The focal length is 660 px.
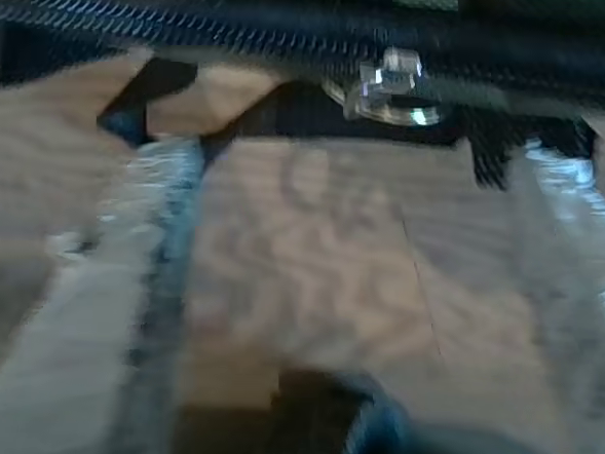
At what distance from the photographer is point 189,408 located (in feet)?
1.59

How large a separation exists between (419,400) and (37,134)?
264 millimetres

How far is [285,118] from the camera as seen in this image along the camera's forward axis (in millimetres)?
287

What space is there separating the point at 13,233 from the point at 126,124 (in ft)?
0.50

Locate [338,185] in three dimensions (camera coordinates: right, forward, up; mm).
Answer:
(17, 312, 20)

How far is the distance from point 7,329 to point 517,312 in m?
0.37

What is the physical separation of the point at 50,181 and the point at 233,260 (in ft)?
0.37

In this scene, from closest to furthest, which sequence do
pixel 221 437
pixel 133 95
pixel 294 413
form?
pixel 133 95 < pixel 294 413 < pixel 221 437

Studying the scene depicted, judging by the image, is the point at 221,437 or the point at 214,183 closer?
the point at 214,183

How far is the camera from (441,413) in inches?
15.64

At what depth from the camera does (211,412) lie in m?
0.48

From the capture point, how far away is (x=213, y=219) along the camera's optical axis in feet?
1.16

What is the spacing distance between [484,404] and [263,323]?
5.29 inches

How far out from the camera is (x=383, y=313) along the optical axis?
358mm

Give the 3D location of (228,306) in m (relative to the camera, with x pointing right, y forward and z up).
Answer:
(-0.044, 0.395, -0.047)

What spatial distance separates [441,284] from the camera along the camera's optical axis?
331 millimetres

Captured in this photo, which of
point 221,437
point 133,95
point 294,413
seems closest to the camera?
point 133,95

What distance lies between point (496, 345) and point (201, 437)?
0.26m

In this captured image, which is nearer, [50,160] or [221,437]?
[50,160]

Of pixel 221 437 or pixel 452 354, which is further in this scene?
pixel 221 437

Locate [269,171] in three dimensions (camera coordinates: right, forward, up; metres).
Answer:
(-0.016, 0.319, 0.027)

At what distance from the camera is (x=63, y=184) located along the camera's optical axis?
0.38 metres

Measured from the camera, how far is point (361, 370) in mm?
393
